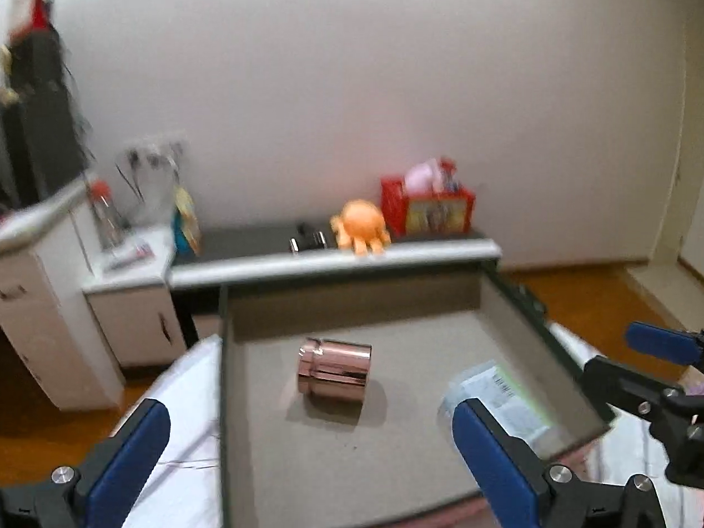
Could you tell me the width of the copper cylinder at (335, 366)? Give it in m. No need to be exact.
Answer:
Maybe 0.05 m.
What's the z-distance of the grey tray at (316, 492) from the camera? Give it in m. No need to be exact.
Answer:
Looks like 0.21 m.
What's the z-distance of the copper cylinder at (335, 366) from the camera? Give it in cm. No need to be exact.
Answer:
Its depth is about 24 cm.
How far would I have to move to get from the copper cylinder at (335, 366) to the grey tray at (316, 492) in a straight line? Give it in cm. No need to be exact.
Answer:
Around 9 cm, point to point.
